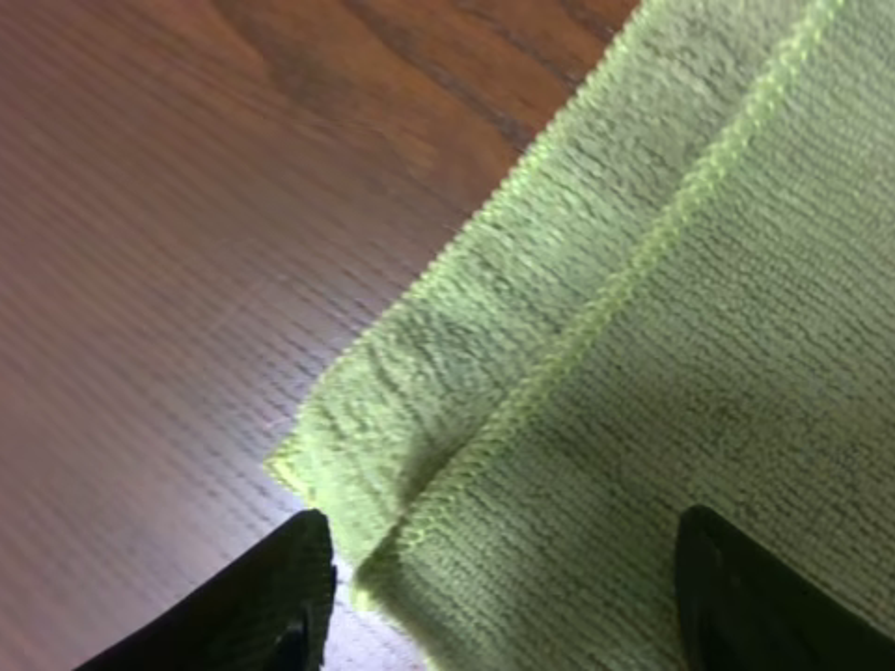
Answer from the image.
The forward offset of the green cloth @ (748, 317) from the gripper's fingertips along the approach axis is 0.030 metres.
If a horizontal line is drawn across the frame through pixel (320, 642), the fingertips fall above it.
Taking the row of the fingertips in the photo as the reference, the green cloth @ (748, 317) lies above it.
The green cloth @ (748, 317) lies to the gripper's right.
